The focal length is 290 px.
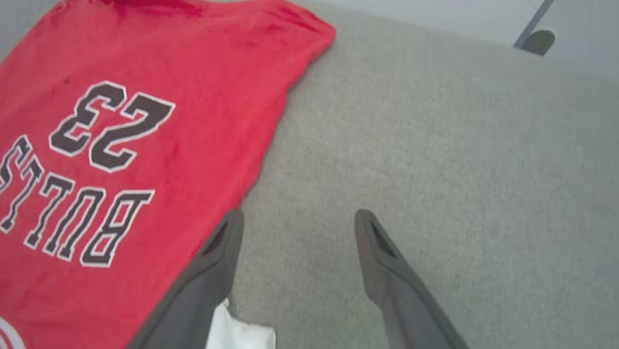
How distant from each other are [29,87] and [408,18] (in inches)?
21.66

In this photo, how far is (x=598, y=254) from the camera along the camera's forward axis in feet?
0.75

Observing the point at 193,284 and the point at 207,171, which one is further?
the point at 207,171

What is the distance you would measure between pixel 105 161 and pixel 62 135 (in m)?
0.06

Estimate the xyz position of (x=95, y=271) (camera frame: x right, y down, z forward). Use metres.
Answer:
(-0.161, 0.073, 0.207)

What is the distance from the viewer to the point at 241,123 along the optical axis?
252 millimetres

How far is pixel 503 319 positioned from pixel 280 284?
0.517 feet

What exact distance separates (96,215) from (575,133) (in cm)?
43.5

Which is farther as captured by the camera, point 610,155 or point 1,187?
point 610,155

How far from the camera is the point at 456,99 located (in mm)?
280

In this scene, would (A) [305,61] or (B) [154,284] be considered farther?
(A) [305,61]

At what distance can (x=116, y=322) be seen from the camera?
19.4 cm

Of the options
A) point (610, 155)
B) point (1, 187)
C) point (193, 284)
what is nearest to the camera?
point (193, 284)

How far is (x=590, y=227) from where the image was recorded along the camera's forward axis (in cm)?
23.6

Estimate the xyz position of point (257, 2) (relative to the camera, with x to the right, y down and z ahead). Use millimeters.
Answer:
(-57, -186, 302)

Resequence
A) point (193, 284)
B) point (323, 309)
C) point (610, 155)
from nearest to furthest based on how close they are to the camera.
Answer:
point (193, 284), point (323, 309), point (610, 155)

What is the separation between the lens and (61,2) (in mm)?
320

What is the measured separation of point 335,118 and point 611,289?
252 millimetres

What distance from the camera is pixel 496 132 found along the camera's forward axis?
266mm

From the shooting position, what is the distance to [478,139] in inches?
10.28

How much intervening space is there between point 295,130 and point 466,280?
0.17 meters

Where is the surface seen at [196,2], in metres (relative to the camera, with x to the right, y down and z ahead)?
(-0.128, -0.196, 0.313)

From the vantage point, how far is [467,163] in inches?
9.84
